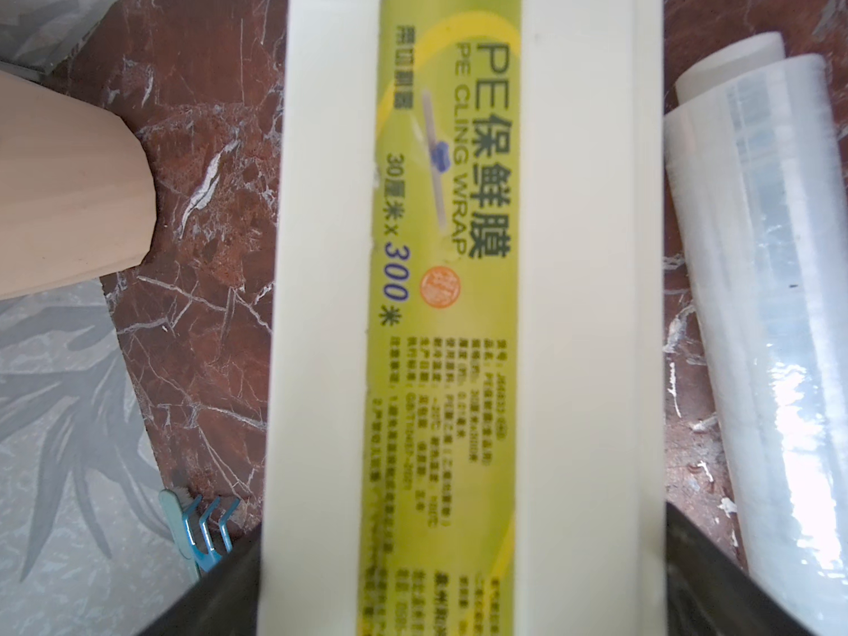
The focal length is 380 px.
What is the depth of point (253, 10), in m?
0.30
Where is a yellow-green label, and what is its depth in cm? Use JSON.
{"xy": [439, 469], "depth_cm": 7.0}
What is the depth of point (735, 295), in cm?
16.7
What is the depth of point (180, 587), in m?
0.51
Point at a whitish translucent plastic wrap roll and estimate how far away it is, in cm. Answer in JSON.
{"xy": [753, 165], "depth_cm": 15.5}
